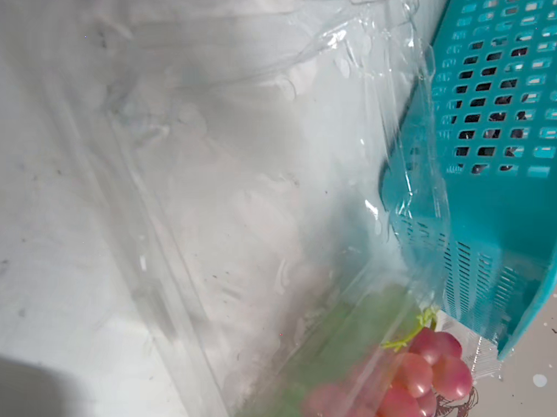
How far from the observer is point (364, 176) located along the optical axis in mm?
228

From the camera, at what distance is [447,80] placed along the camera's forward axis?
9.66 inches

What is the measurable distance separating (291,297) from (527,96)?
0.531ft

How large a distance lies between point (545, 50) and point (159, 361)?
0.792 ft

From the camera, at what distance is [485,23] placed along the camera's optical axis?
9.68 inches

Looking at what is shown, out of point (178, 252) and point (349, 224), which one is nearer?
point (178, 252)

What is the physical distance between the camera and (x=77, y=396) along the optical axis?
9.6 cm

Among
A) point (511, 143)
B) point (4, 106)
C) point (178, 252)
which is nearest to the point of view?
point (4, 106)

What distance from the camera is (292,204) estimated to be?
0.17 metres

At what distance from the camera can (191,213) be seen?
4.62 inches

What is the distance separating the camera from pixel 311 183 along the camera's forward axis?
0.578ft

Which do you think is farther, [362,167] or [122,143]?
[362,167]

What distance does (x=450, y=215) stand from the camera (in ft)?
0.69

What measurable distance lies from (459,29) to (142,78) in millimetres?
238

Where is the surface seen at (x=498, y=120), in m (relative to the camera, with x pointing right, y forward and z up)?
(0.122, 0.208, 0.045)

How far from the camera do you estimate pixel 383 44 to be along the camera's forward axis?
0.21 m

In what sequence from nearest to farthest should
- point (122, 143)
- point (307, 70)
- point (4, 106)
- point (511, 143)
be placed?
1. point (4, 106)
2. point (122, 143)
3. point (307, 70)
4. point (511, 143)

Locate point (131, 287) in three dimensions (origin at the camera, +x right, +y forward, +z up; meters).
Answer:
(-0.042, 0.104, -0.021)

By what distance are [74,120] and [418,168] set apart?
0.20 metres

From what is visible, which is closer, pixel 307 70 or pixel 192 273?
pixel 192 273

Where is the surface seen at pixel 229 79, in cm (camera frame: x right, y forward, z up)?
(-1.5, 12.0, 3.7)

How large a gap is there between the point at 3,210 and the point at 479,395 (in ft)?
2.90

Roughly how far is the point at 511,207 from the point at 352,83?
98 millimetres
